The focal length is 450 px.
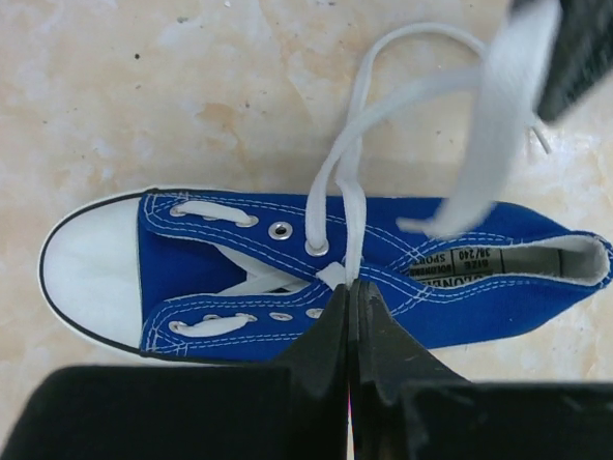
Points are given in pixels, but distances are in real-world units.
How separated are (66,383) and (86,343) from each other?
24.4cm

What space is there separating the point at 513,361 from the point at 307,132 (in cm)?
16.6

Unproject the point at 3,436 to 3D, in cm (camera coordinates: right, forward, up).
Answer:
(-16.1, 25.5, -11.0)

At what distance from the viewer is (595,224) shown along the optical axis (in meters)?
0.23

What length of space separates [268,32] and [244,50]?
16 millimetres

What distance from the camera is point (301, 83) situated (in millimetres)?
247

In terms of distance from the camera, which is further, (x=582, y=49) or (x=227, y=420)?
(x=582, y=49)

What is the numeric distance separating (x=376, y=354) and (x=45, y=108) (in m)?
0.25

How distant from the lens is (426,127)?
238 millimetres

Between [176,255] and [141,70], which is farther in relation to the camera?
[141,70]

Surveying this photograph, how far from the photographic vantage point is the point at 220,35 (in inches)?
9.97

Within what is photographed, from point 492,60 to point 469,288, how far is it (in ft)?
0.41

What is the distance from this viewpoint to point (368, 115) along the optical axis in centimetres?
24.2

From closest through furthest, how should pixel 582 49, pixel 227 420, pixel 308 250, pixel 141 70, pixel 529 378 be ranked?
pixel 227 420, pixel 582 49, pixel 308 250, pixel 529 378, pixel 141 70

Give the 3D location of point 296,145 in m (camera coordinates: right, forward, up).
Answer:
(-0.005, 0.246, 0.046)

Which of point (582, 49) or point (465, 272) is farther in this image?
point (465, 272)

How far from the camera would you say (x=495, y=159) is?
0.272ft

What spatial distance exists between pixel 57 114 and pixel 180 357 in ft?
0.50

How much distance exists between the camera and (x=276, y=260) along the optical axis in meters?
0.18

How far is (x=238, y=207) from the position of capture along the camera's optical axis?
0.639ft

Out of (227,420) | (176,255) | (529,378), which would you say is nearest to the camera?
(227,420)

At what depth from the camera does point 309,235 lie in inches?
6.93

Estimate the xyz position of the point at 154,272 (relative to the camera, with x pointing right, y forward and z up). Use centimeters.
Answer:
(-6.6, 20.6, -1.9)
